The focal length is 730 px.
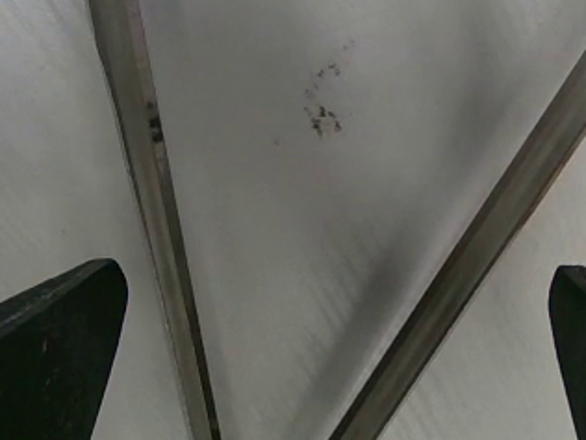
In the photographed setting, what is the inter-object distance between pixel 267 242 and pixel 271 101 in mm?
35

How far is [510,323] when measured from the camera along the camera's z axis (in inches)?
7.38

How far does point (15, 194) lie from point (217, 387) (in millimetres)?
70

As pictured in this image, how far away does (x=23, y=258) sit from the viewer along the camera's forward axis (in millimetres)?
177

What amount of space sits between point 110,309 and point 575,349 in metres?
0.092

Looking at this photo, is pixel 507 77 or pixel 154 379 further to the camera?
pixel 154 379

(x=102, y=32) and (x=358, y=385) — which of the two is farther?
(x=358, y=385)

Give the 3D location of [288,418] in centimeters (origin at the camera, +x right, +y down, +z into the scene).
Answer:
(-0.1, 5.4, 20.0)

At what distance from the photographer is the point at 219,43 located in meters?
0.154

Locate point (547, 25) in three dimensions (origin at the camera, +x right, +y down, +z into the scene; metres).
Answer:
(0.056, -0.042, 0.152)

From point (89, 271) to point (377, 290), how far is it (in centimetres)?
7.2

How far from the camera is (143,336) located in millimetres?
188

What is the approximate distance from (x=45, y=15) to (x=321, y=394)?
115 millimetres

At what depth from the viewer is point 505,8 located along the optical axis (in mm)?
151

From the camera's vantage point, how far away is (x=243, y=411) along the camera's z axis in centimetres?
19.9

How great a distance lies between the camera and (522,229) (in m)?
0.175

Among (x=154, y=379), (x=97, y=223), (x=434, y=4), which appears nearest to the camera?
(x=434, y=4)

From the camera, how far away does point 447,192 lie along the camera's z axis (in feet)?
0.558

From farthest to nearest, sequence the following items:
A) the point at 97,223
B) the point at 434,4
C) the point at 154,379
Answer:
the point at 154,379 > the point at 97,223 > the point at 434,4

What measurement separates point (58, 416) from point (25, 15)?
80 millimetres

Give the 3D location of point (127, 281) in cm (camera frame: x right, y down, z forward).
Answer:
(-3.9, 1.4, 17.5)

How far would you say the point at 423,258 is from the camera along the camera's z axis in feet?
0.585
